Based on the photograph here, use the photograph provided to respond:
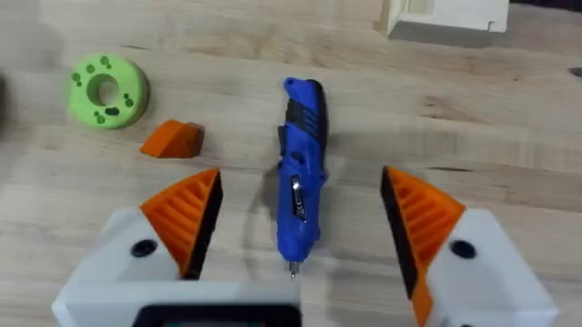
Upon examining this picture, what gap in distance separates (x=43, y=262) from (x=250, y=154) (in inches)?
11.28

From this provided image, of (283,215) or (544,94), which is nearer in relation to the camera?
(283,215)

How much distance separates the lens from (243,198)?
1.314ft

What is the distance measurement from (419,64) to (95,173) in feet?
1.355

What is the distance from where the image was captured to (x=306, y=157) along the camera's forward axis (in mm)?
359

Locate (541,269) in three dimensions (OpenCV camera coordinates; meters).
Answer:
(0.289, 0.131, 0.390)

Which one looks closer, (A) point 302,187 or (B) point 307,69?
(A) point 302,187

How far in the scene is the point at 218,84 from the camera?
0.402m

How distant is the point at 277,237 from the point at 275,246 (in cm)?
3.6

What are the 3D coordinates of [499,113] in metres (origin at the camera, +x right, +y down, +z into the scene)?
(0.242, -0.053, 0.393)

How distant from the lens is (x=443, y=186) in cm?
39.4

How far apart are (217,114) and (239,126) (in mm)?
30

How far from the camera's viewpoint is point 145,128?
0.404 metres

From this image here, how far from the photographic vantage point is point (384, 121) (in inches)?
15.61

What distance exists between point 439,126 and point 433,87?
0.047 metres

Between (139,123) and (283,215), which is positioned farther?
(139,123)

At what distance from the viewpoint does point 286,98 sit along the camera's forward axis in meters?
0.400

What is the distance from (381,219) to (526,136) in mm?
196

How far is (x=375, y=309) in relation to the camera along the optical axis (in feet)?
1.298

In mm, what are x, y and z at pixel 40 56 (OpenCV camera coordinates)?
(-312, -125, 408)

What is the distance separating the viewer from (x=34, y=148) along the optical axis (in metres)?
0.407
